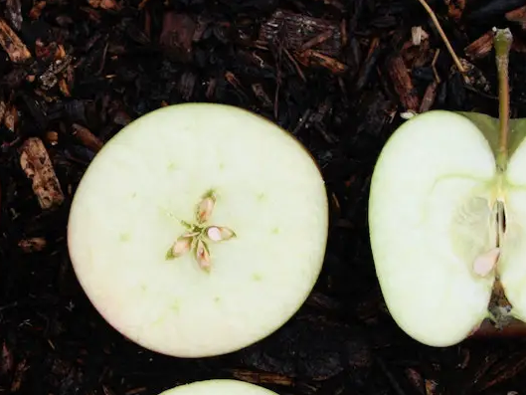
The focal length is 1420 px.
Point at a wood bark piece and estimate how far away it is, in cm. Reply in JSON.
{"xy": [41, 173], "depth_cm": 43.7}
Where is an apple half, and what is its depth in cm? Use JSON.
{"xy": [497, 221], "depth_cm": 41.0}
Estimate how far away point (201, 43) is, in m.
0.439
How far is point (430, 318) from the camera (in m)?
0.410
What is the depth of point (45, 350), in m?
0.441
